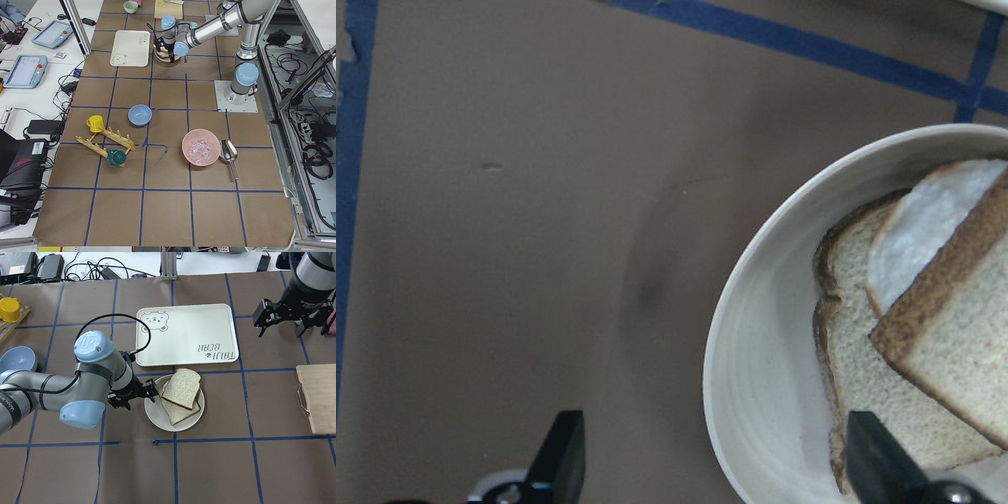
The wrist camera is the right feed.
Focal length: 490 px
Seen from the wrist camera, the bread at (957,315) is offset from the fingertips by 0.088m to the right.
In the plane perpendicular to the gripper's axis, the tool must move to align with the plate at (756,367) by 0.024m to the right and 0.001m up.
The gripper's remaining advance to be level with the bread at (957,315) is 0.015m.
